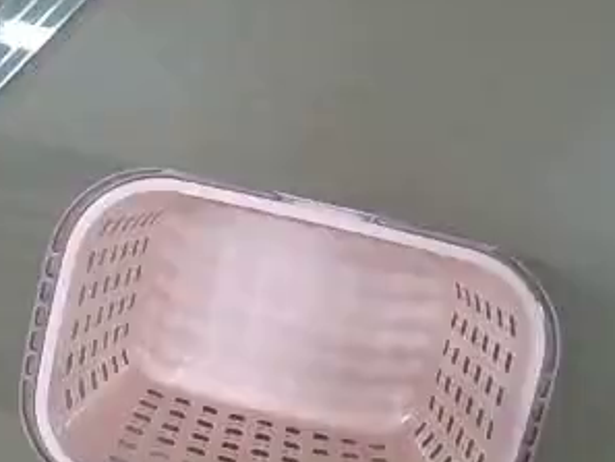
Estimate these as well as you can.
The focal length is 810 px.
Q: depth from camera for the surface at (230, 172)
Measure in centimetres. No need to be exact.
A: 63 cm
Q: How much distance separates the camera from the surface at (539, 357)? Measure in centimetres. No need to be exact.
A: 46 cm
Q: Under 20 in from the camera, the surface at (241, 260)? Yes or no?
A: no
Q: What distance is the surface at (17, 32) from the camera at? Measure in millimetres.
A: 611 mm
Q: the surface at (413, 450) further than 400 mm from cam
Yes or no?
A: yes
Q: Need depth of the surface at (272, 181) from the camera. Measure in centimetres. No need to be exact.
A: 63 cm
